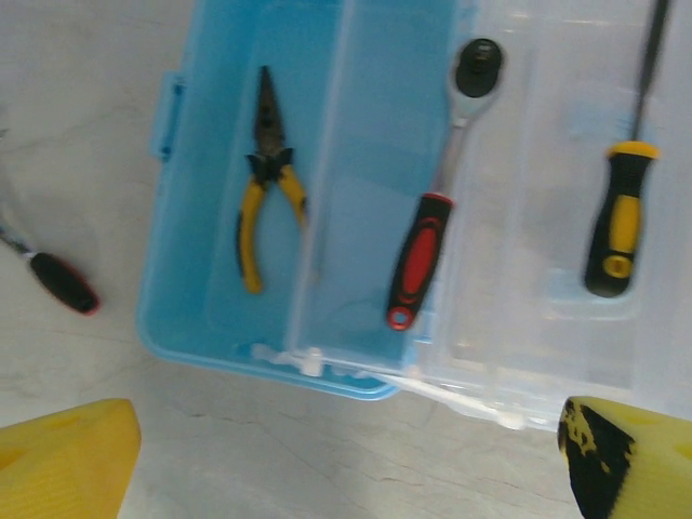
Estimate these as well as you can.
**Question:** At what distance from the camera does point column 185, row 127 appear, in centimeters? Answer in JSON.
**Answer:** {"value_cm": 24.4}

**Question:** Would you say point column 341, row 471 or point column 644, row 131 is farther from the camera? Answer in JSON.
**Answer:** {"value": "point column 341, row 471"}

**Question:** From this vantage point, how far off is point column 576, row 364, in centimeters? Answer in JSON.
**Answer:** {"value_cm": 26.9}

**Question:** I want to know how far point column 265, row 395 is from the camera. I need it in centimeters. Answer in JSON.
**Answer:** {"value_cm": 29.5}

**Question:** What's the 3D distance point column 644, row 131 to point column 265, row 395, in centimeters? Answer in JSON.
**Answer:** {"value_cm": 26.0}

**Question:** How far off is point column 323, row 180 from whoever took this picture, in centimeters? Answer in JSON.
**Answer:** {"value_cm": 20.5}

